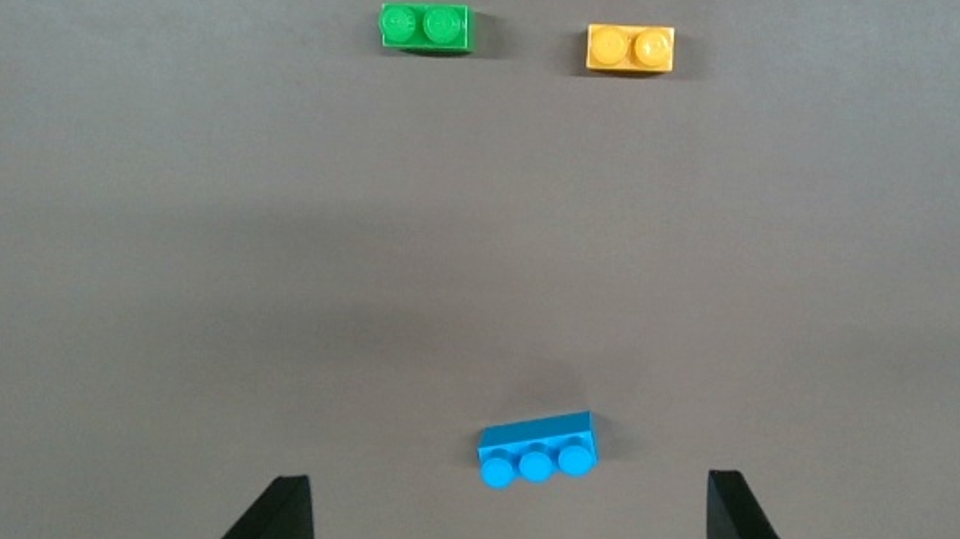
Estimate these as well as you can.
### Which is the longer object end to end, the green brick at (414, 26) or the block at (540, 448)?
The block is larger.

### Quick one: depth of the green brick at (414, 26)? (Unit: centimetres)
Close to 47.8 centimeters.

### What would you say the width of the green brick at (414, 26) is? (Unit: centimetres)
3.3 centimeters, roughly.

